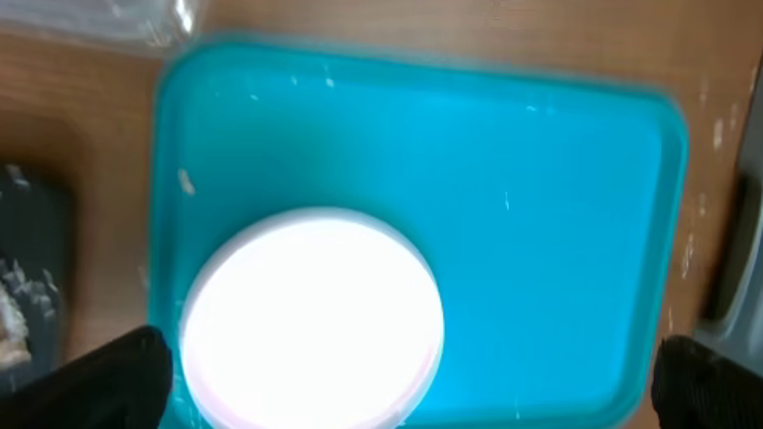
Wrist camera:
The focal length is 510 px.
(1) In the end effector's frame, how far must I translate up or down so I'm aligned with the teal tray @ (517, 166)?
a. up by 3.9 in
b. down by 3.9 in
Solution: b
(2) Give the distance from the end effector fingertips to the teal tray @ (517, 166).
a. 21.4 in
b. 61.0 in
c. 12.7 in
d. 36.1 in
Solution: c
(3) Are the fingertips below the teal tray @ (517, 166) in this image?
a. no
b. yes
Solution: b
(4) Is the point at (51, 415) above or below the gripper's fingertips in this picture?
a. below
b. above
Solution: a
